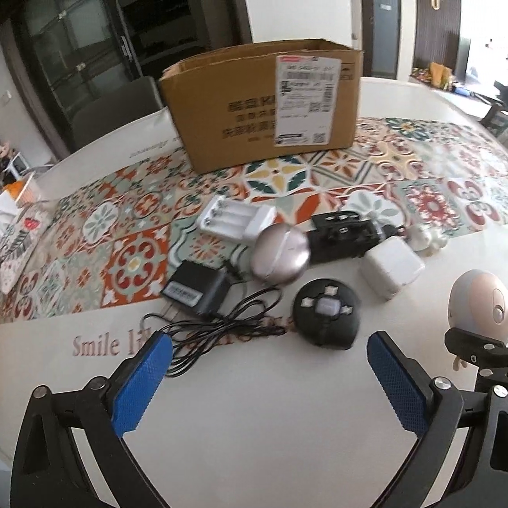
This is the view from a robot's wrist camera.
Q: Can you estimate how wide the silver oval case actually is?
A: Probably around 5.0 cm.
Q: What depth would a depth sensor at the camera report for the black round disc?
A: Around 17.2 cm.
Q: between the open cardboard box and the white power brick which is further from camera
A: I think the open cardboard box.
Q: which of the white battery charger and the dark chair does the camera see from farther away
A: The dark chair is the farther one.
